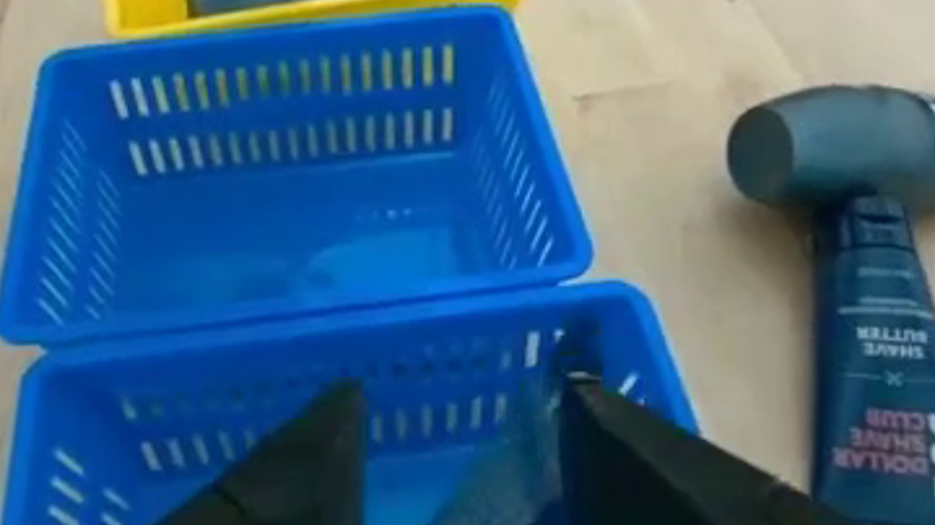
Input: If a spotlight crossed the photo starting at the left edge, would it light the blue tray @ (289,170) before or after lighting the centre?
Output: before
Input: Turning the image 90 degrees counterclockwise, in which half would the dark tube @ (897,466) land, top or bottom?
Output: top
